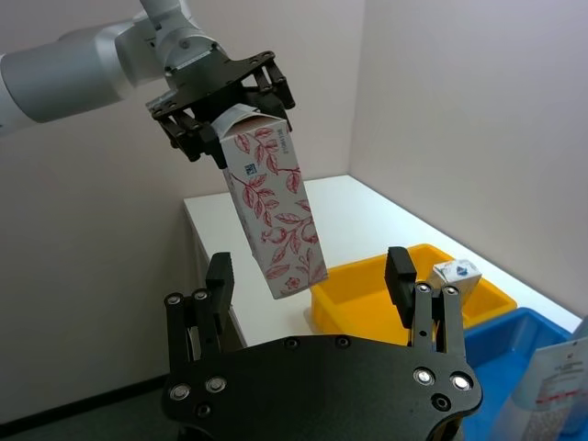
Query: I need to know if pixel column 344, row 125 is closer than 42 cm to the camera.
Result: nope
Query: Range to pixel column 52, row 100? Tell me briefly.
Result: I'd say 37.0 cm.
Query: Pixel column 344, row 125 from pixel column 543, row 188, distance? Tell me briefly.
Result: I'd say 55.8 cm.
Query: Depth-wise, pixel column 389, row 183 or pixel column 496, row 331: which comes first? Tell me briefly.
Result: Pixel column 496, row 331, I think.
